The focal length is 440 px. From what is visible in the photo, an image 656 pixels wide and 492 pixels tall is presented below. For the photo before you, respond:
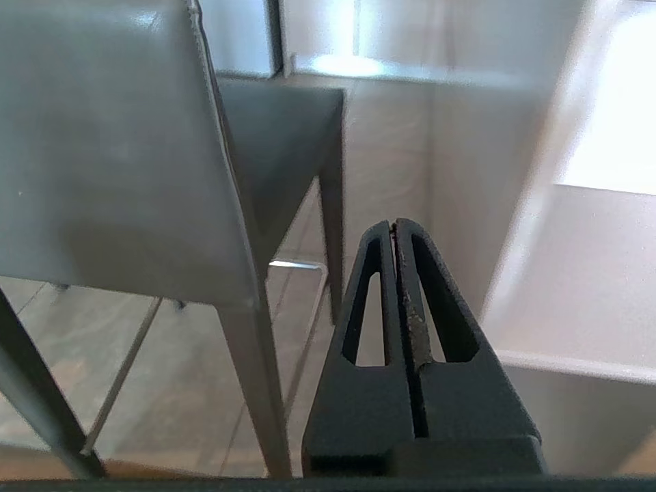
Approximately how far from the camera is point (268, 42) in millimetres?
1987

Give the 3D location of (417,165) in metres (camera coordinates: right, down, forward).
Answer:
(0.321, -0.288, 1.552)

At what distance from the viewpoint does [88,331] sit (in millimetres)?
1053

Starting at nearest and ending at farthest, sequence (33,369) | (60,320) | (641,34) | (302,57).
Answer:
(641,34) < (33,369) < (60,320) < (302,57)

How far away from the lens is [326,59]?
6.858 feet

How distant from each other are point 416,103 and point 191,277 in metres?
1.730

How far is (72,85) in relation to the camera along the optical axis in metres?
0.272

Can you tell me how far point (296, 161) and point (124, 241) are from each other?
0.213m

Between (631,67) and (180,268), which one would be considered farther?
(180,268)

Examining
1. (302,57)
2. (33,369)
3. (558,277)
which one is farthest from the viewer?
(302,57)

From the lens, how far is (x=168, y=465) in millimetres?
823

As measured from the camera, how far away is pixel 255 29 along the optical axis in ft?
6.416

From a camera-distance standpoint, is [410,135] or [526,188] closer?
[526,188]

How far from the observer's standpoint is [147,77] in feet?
0.841

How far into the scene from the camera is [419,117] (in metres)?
1.817

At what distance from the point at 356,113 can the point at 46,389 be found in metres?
1.535

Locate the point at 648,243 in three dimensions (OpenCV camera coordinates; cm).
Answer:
(24.3, -0.2, 31.3)

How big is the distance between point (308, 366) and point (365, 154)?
2.966 ft

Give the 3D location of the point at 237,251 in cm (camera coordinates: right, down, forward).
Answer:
(-7.1, 0.4, 35.2)

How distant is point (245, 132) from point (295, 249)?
2.322 ft

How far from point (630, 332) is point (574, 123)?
0.240 metres

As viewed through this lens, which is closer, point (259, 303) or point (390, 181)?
point (259, 303)

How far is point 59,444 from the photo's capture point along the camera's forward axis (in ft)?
2.265
